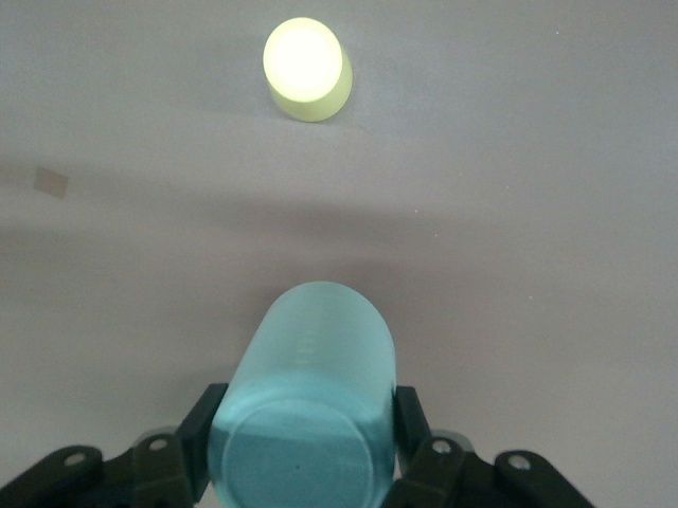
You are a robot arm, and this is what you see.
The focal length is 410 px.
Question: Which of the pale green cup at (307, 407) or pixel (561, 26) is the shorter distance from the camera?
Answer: pale green cup at (307, 407)

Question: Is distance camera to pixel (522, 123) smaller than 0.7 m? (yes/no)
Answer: Yes.

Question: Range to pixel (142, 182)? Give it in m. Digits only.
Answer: 0.392

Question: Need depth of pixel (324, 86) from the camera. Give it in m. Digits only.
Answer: 0.295

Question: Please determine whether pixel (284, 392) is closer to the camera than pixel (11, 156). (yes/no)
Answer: Yes.

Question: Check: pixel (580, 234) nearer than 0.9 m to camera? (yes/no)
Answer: Yes.

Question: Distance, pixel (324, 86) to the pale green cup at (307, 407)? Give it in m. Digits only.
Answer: 0.245

